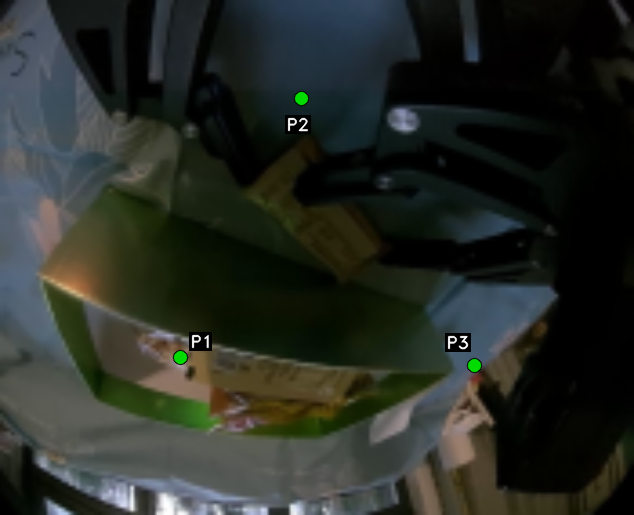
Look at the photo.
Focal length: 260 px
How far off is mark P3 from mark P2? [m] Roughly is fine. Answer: ~0.50 meters
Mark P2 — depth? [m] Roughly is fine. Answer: ~0.09 meters
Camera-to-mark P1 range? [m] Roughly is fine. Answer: ~0.14 meters
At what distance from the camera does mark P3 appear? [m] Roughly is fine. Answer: ~0.39 meters
